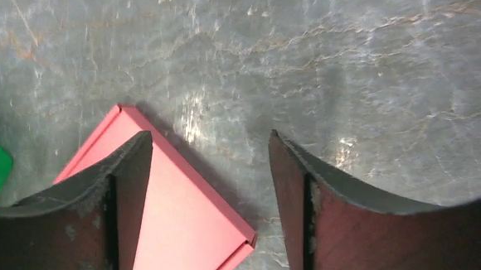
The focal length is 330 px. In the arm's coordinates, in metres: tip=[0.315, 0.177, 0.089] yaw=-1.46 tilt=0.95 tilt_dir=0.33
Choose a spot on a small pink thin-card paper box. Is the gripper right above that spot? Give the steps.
Small pink thin-card paper box: at (194, 238)
Spot straight below the gripper: (242, 128)
Gap right in the picture ≈ -0.027 m
Gap up in the picture ≈ -0.068 m
Picture right, in the arm's axes = (cos(yaw), sin(yaw)) = (cos(-1.46), sin(-1.46)) = (0.111, -0.994)
Picture up, in the arm's axes = (-sin(yaw), cos(yaw)) = (0.994, 0.111)
Move = gap right · picture right + gap up · picture up = -0.027 · (0.111, -0.994) + (-0.068) · (0.994, 0.111) = (-0.071, 0.019) m
New position = tip + move = (0.315, 0.177) + (-0.071, 0.019) = (0.244, 0.196) m
Length of the move = √((-0.071)² + 0.019²) = 0.073 m
Lined up (within 0.02 m)? 0.073 ≥ 0.02, so no
